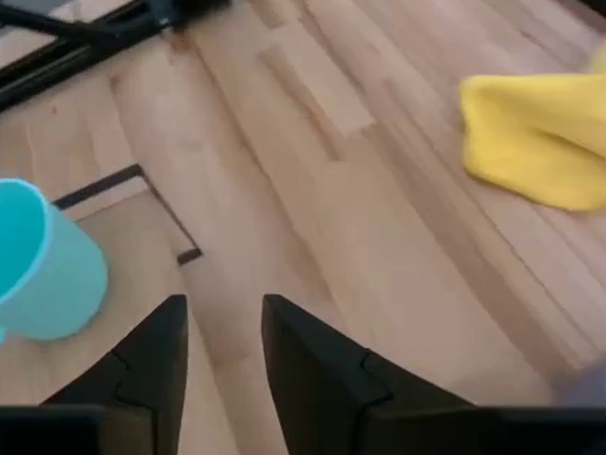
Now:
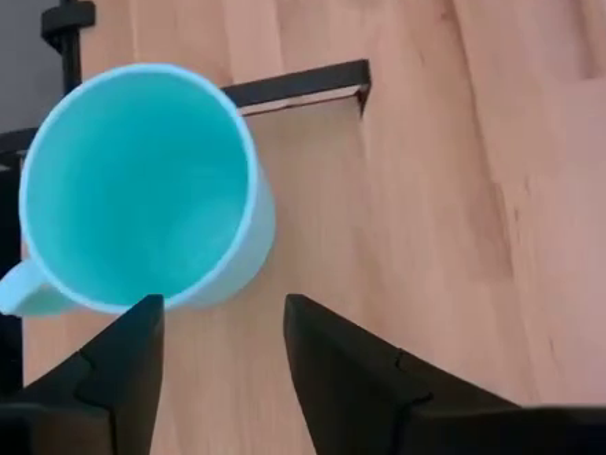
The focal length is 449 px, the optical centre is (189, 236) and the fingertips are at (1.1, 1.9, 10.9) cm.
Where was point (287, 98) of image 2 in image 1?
[94, 195]
